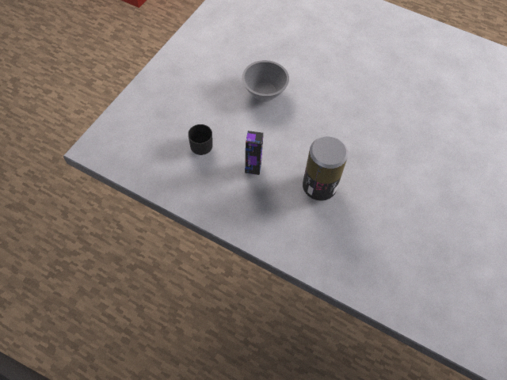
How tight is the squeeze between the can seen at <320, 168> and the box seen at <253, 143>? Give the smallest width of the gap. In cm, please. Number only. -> 8.4
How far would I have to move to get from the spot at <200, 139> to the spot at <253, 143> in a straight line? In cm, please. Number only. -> 16.2
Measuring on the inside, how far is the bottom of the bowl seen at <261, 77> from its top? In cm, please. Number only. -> 4.0
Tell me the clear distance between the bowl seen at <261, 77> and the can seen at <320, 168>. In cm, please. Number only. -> 17.0
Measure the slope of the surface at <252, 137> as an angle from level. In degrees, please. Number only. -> 0
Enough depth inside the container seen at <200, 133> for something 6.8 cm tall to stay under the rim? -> no
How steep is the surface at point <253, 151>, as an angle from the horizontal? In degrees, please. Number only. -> 90
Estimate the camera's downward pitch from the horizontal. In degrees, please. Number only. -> 60
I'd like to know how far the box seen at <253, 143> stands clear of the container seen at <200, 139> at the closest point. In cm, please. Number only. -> 7.4
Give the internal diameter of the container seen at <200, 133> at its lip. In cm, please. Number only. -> 4.4
